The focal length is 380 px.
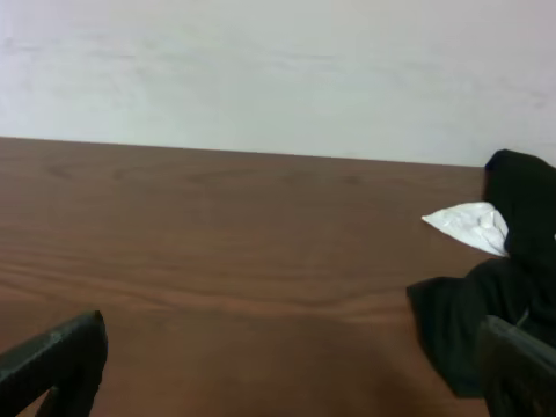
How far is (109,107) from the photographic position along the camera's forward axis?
23.55 inches

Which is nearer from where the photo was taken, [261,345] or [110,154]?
[261,345]

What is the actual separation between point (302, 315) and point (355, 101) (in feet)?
1.187

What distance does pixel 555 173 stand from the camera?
0.499 m

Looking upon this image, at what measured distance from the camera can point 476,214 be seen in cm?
44.3

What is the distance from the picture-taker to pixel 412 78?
0.535 meters

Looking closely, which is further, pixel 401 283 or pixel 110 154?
pixel 110 154

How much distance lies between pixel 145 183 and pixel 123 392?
301 millimetres

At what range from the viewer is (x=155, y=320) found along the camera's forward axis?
30.9cm

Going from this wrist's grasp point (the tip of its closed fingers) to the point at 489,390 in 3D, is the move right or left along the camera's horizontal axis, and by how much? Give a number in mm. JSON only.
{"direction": "right", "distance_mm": 47}

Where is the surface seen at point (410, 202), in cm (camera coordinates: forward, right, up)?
(49.0, 17.5, 0.8)

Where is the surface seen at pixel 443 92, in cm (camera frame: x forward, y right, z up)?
(54.2, 24.4, 17.2)

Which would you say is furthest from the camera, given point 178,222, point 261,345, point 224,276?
point 178,222

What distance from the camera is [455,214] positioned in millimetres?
450

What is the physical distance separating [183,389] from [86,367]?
0.192 metres

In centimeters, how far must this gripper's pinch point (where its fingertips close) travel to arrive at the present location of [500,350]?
4.9

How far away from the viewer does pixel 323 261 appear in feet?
1.247

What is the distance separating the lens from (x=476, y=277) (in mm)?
312

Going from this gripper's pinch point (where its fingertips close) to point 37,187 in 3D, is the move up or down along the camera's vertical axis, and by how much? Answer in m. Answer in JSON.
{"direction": "up", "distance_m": 0.061}

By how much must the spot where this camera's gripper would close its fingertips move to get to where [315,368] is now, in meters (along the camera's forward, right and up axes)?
(0.180, 0.025, -0.083)

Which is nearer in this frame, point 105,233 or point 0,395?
point 0,395

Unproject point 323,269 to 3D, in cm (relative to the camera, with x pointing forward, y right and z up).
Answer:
(36.9, 4.5, -6.0)

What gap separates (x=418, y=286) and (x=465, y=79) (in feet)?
1.162

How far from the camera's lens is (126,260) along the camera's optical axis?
1.215 feet

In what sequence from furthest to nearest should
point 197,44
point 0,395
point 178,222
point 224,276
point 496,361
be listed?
point 197,44 > point 178,222 > point 224,276 > point 496,361 > point 0,395

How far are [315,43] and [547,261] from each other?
392 mm

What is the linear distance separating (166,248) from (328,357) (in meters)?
0.199
